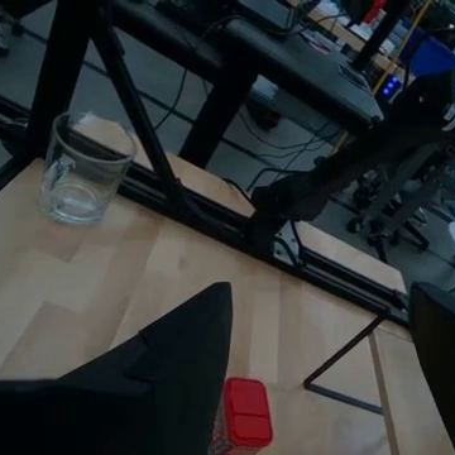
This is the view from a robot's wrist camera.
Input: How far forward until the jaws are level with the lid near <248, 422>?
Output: approximately 20.5 centimetres
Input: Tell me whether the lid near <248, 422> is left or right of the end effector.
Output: left
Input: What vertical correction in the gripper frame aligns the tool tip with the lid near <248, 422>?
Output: down 25.4 centimetres
